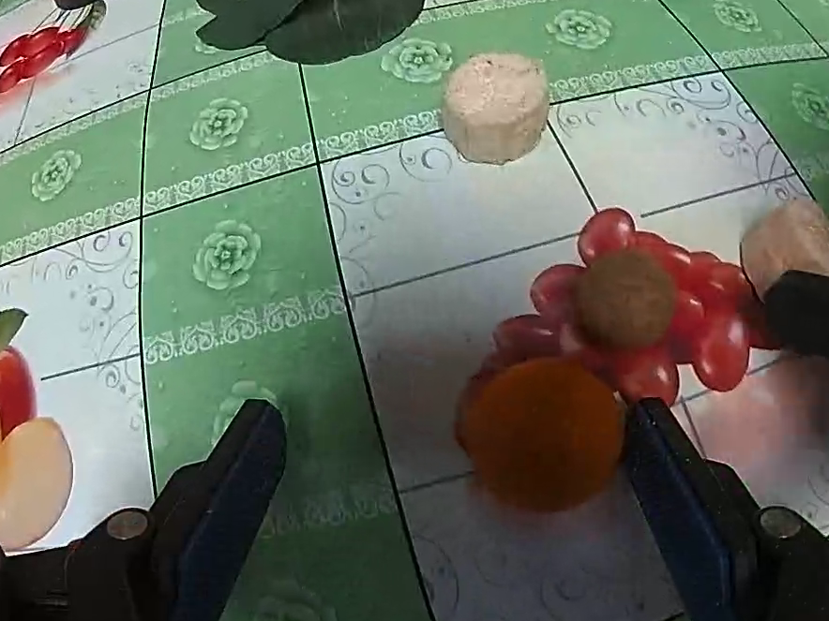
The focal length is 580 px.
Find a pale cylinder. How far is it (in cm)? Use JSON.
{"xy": [495, 107], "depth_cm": 14.5}
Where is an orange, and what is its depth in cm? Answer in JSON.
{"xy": [542, 435], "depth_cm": 9.9}
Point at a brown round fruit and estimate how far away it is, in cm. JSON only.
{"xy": [626, 299], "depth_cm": 11.6}
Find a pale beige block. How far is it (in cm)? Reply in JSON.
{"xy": [795, 245], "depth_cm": 12.0}
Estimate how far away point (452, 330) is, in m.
0.135
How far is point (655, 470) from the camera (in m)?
0.095
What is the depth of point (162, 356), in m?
0.135
